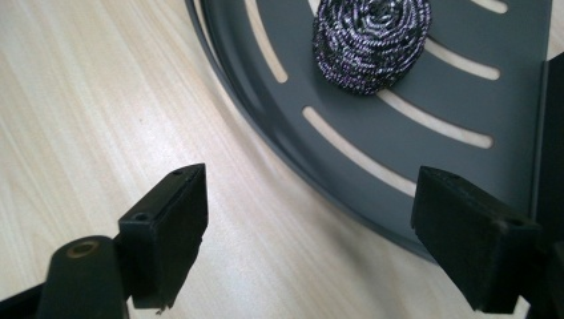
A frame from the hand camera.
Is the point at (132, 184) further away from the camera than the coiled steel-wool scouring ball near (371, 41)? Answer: Yes.
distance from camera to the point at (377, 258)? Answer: Approximately 16.5cm.
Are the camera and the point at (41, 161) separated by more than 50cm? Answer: No.
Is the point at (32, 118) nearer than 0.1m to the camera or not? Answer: No.
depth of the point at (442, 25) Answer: Approximately 17.3cm.
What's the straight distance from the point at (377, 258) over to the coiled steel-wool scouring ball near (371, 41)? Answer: Approximately 11.7cm.
